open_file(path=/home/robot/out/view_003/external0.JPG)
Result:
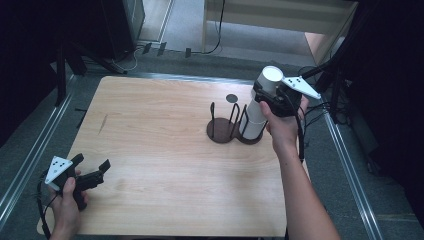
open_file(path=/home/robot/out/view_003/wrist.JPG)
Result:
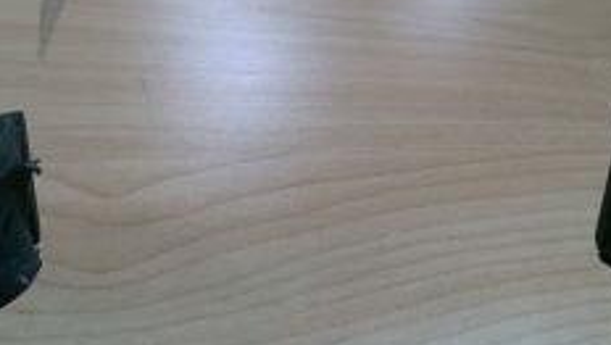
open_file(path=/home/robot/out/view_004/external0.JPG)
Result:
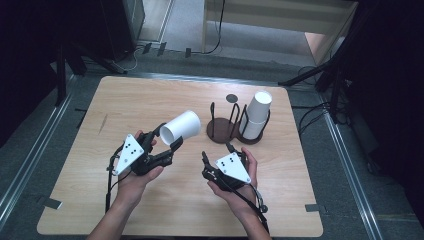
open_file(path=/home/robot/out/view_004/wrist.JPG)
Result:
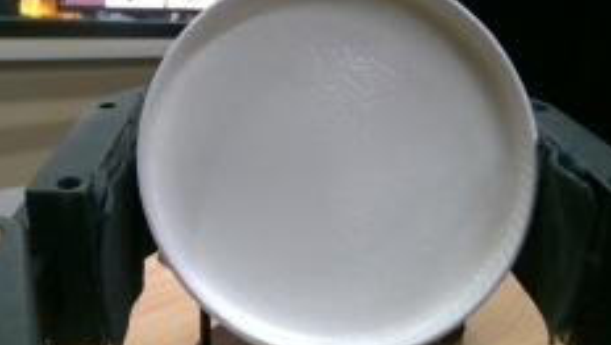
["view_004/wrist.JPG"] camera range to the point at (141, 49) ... 1611 millimeters
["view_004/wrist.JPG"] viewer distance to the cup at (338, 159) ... 95 millimeters
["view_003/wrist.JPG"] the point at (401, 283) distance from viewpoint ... 162 millimeters
